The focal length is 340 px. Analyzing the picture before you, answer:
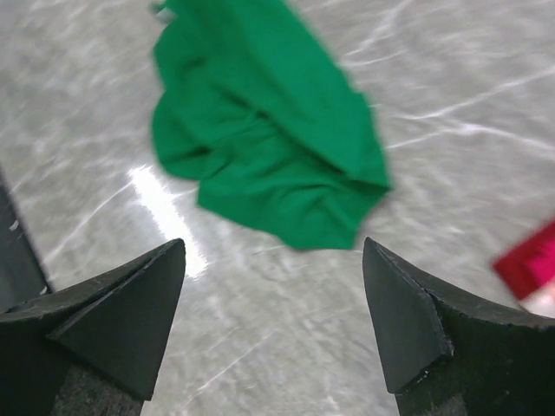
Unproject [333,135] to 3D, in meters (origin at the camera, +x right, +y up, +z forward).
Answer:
(0.039, 0.057, 0.273)

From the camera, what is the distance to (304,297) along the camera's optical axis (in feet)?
1.026

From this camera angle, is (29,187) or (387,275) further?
(29,187)

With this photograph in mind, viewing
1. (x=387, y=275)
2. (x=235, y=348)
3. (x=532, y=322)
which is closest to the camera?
(x=532, y=322)

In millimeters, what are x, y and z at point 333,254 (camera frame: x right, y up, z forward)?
(46, -45, 319)

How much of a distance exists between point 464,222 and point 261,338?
21.6 cm

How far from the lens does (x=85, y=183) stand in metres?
0.357

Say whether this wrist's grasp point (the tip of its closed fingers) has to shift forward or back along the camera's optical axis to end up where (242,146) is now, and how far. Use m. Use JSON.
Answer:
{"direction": "forward", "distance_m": 0.150}

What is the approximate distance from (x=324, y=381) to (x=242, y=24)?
314 mm

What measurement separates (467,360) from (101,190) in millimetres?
371

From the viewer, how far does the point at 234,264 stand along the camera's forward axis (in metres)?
0.325

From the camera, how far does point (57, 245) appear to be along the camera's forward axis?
34.5cm

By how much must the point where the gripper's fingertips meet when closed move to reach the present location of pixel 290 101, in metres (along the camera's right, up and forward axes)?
(0.011, 0.104, 0.129)

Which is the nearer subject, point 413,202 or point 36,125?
point 413,202

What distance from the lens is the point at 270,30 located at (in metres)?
0.285

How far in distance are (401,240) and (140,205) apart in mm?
260

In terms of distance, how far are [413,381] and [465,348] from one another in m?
0.033

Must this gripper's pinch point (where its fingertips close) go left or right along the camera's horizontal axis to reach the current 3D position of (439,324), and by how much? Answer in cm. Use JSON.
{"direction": "right", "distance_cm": 3.9}

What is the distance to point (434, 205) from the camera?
1.055 ft

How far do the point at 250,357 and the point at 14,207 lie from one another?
0.294 meters

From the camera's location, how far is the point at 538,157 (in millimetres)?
324

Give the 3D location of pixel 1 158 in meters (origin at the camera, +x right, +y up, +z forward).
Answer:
(-0.313, 0.053, 0.373)

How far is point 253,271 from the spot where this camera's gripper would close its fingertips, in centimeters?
18.0

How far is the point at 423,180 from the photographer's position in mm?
328

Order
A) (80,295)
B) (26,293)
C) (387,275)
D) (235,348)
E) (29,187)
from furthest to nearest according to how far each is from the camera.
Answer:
1. (29,187)
2. (26,293)
3. (235,348)
4. (387,275)
5. (80,295)

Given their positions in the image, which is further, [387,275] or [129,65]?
[129,65]

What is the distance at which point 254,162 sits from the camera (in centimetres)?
30.1
